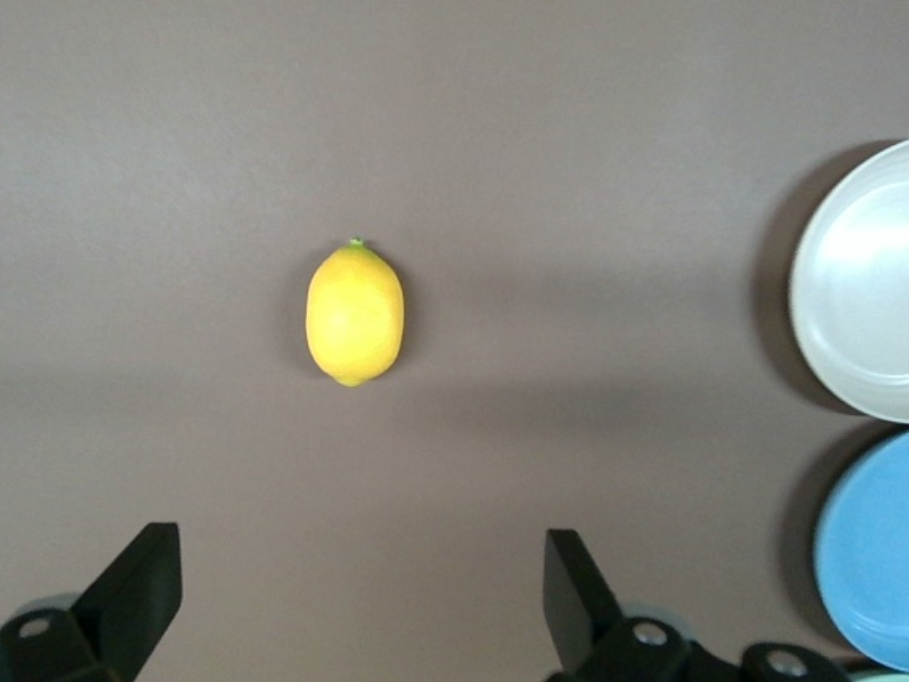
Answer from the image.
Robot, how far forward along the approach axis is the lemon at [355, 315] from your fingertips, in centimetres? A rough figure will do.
~21 cm

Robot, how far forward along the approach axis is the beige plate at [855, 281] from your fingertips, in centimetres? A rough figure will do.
~27 cm

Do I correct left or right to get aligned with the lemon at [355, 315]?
left

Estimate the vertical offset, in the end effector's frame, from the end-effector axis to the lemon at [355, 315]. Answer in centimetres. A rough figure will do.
up 5 cm

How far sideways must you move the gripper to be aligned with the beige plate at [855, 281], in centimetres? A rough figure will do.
right 33 cm

